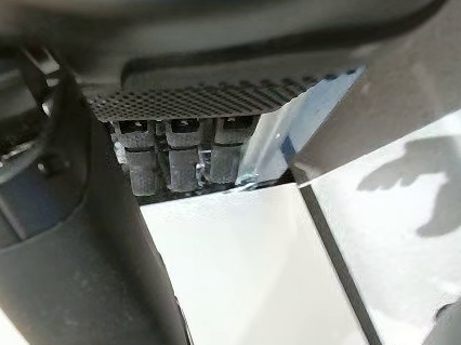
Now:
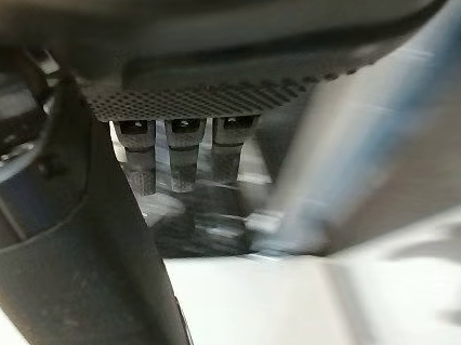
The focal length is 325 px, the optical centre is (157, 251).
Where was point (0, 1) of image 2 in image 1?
on the gripper
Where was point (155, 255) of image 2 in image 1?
on the gripper
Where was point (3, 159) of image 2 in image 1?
on the gripper
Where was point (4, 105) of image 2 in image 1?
on the gripper
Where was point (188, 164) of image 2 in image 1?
on the gripper
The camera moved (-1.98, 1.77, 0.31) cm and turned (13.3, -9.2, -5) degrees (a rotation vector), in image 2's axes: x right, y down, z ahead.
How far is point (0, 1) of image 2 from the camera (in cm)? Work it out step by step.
Match in image 1: it moves with the camera, so can't triangulate
Depth by eye ≈ 4.0 cm
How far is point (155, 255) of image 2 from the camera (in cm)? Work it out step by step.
Match in image 1: it moves with the camera, so can't triangulate
Depth by eye ≈ 7.4 cm
